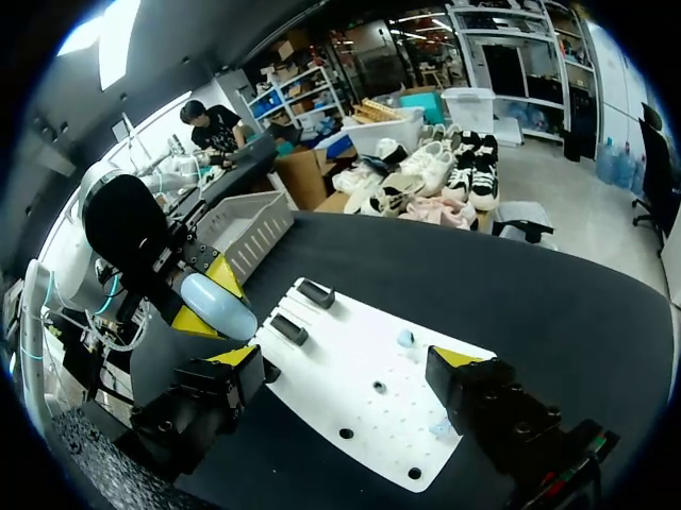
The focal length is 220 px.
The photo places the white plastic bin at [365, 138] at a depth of 1027 millimetres.
